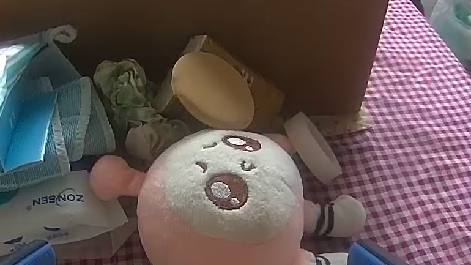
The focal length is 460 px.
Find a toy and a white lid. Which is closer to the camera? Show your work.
Toy: at (220, 207), depth ≈ 19.6 cm
White lid: at (311, 141), depth ≈ 27.4 cm
Compare the depths: 19.6 < 27.4
Answer: toy
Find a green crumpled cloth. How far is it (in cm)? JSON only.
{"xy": [128, 92], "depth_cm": 24.3}
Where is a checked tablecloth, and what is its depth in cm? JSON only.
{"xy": [440, 159], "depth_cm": 30.6}
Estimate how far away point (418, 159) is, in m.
0.306
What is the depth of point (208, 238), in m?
0.194
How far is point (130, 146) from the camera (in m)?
0.252
